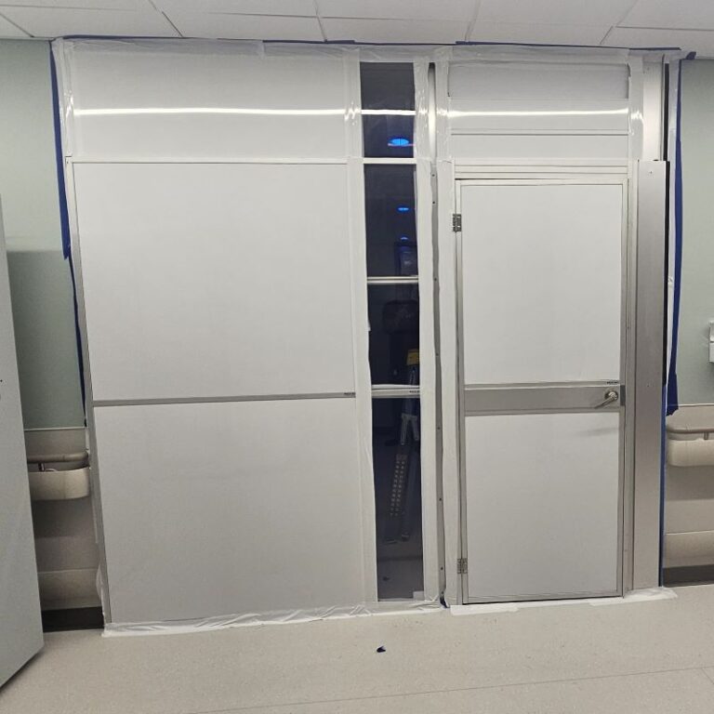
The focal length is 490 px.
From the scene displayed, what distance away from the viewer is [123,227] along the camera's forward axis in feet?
6.90

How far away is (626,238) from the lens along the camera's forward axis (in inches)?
89.4

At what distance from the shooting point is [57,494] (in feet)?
7.22

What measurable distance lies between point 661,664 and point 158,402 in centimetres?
238

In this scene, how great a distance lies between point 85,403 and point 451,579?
189cm

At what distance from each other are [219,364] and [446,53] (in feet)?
5.55

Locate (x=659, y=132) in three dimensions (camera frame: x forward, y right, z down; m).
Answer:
(2.27, 1.39, -1.03)

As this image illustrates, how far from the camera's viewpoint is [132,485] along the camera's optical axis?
2.22 meters

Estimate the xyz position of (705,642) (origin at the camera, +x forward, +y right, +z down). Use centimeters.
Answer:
(212, 150, 123)

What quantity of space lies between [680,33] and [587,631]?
2.61 meters

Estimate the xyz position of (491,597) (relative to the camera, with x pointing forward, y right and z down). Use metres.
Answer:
(2.40, 0.66, 1.17)

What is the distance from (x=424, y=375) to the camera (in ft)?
7.47

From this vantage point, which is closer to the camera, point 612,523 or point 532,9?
point 532,9

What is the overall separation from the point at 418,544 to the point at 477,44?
2.30 meters

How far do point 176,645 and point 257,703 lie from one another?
54 cm

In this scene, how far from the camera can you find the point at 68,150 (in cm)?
208

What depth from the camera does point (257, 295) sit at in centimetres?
218

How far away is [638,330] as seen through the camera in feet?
7.61

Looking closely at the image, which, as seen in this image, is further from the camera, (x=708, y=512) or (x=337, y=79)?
(x=708, y=512)

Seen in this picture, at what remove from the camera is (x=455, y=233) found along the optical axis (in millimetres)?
2227
